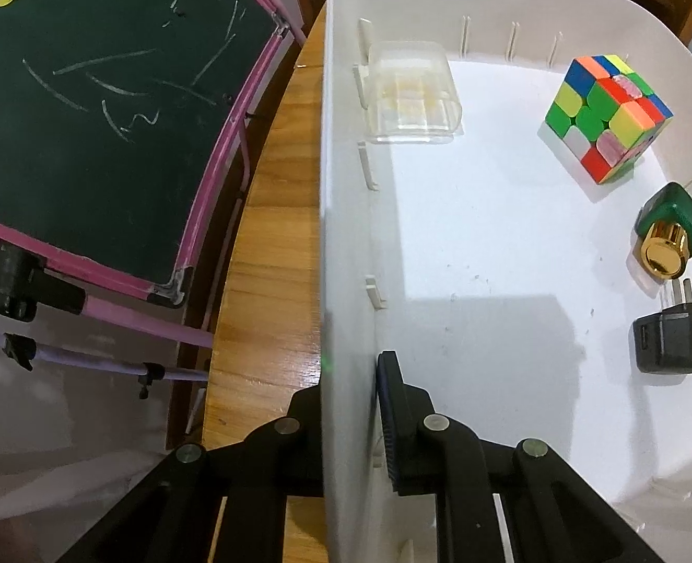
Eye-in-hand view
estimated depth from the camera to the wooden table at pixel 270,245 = 0.157 m.
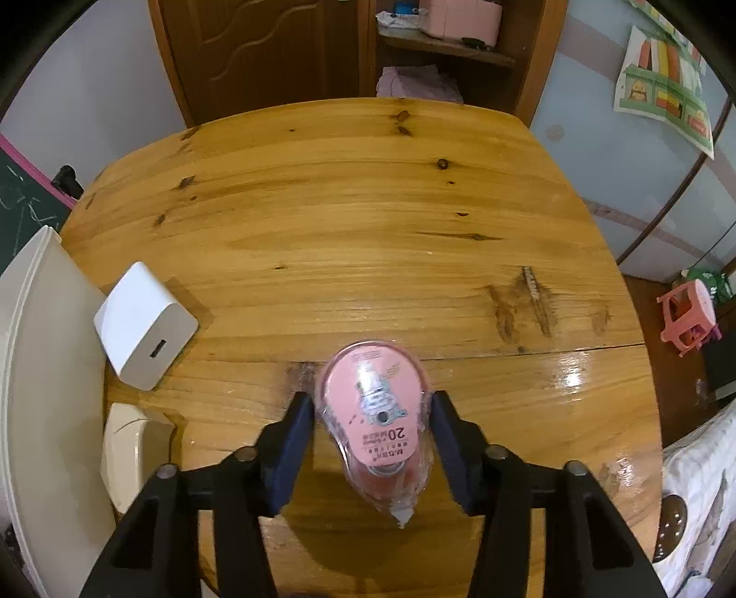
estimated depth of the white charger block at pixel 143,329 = 0.106 m.
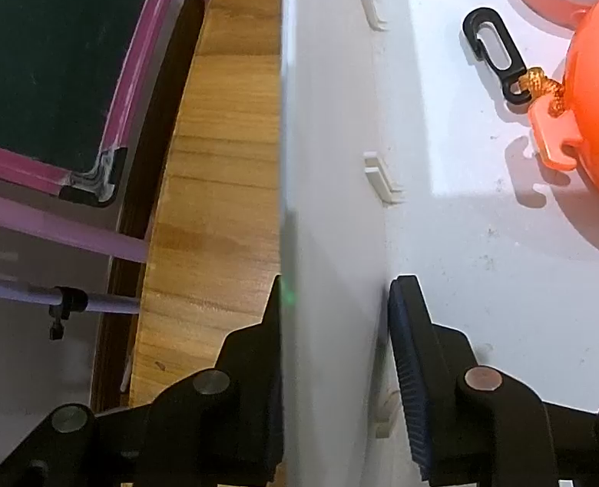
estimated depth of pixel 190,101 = 0.162 m.
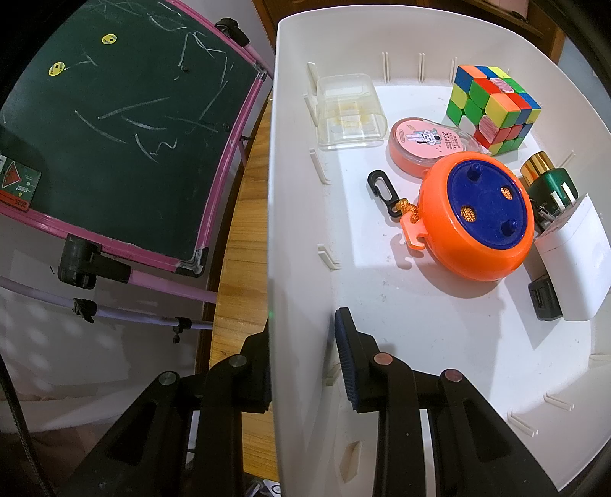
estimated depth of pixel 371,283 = 0.132 m.
